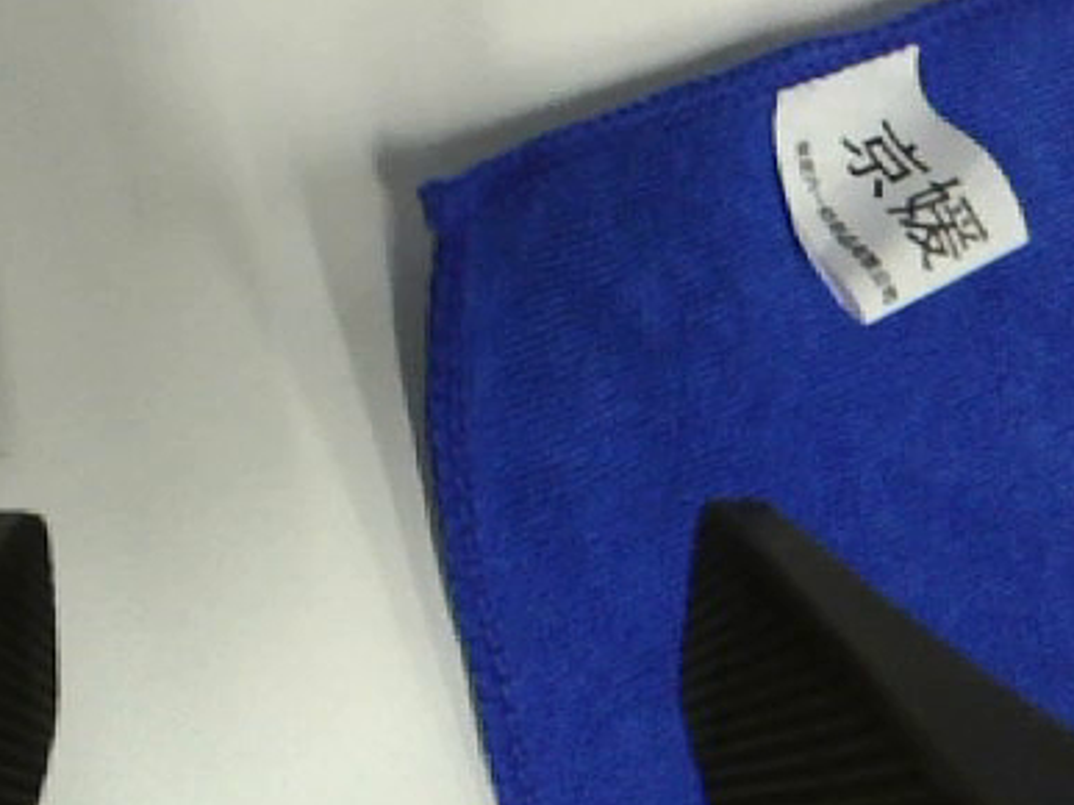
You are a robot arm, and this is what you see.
**To head to the cloth seen at 1028,453, should the small white tag move down or up in the image?**
down

**Is the small white tag small enough across to fit between gripper fingers set to 6 cm? (yes/no)**
yes

**Which horizontal direction should the small white tag be moved so that it is in the centre of the image, not off to one side?**
left

